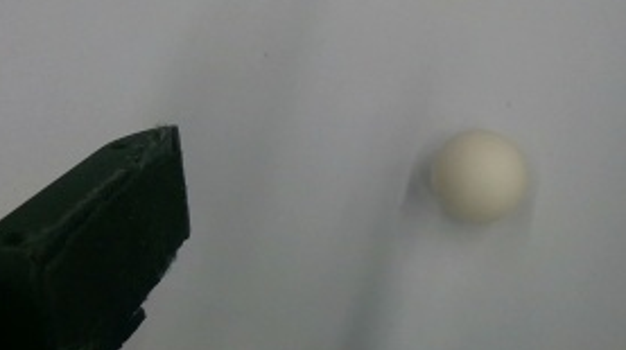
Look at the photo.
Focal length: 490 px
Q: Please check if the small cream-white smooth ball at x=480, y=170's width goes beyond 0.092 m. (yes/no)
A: no
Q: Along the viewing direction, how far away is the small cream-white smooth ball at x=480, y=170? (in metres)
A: 0.199
